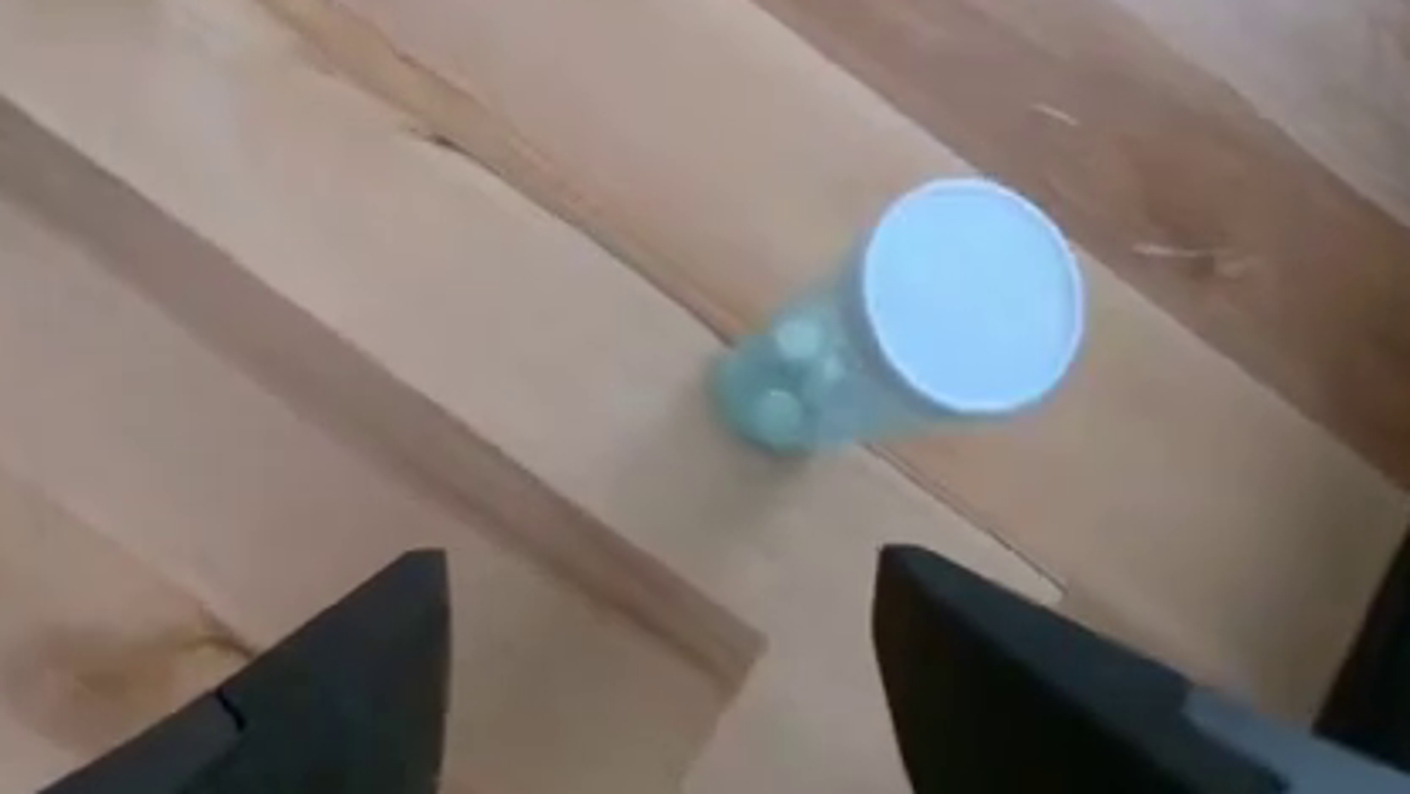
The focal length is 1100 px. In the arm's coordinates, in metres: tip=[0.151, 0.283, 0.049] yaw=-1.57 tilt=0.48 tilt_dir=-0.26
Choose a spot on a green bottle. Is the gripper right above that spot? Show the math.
Green bottle: at (921, 336)
Spot straight below the gripper: (592, 563)
Error right in the image ≈ 0.026 m
Error up in the image ≈ 0.026 m
Image right, in the arm's axes = (cos(yaw), sin(yaw)) = (cos(-1.57), sin(-1.57)) = (0.001, -1.000)
Image up, in the arm's axes = (-sin(yaw), cos(yaw)) = (1.000, 0.001)
Move = error right × image right + error up × image up = 0.026 × (0.001, -1.000) + 0.026 × (1.000, 0.001) = (0.026, -0.026) m
New position = tip + move = (0.151, 0.283) + (0.026, -0.026) = (0.177, 0.257) m
Length of the move = √(0.026² + (-0.026)²) = 0.037 m
Lined up (within 0.02 m)? 0.037 ≥ 0.02, so no
